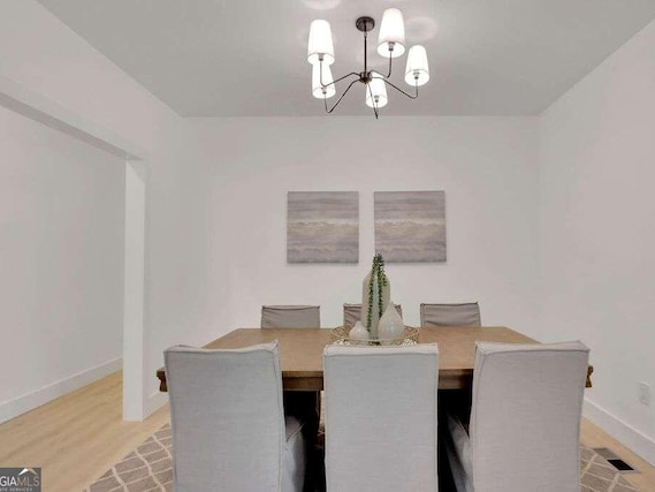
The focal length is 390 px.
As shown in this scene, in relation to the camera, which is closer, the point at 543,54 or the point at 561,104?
the point at 543,54

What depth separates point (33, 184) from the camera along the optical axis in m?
3.42

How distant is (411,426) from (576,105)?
2970 mm

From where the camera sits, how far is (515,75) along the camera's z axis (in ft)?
9.53

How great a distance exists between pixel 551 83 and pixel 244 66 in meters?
2.38

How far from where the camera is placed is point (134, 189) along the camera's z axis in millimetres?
3153

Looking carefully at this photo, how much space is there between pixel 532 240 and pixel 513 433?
274 centimetres

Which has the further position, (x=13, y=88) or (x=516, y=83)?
(x=516, y=83)

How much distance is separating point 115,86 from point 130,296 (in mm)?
1571

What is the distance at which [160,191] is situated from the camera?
3.38 metres

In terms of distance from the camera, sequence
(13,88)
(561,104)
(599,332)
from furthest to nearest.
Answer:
(561,104)
(599,332)
(13,88)

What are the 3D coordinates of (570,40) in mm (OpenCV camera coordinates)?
(1550, -1307, 2442)

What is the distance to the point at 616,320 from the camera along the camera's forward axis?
2599mm

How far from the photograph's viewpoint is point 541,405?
1.40m

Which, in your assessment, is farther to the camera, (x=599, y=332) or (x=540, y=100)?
(x=540, y=100)

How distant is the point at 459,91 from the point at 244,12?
1853mm

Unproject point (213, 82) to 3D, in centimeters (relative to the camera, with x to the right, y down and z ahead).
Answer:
(-89, -128, 306)

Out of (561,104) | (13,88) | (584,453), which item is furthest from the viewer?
(561,104)

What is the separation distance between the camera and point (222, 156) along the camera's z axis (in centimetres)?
384

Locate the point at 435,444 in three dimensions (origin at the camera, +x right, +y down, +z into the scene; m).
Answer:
(0.40, 0.74, 1.44)

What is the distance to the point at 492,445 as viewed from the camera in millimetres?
1423

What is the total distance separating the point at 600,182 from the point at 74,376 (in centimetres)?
477

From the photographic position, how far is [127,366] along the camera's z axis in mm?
3075
